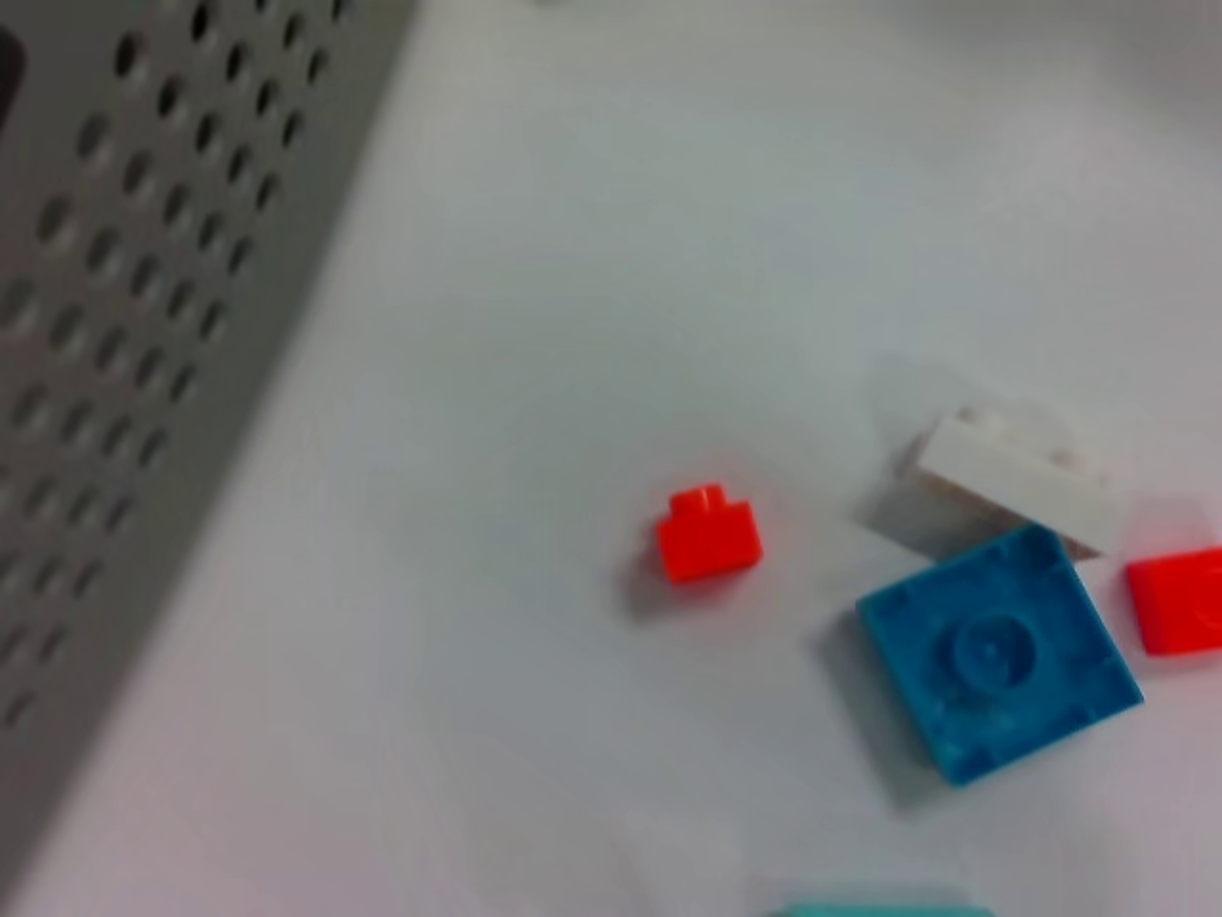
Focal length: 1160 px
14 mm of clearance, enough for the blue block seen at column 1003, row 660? No
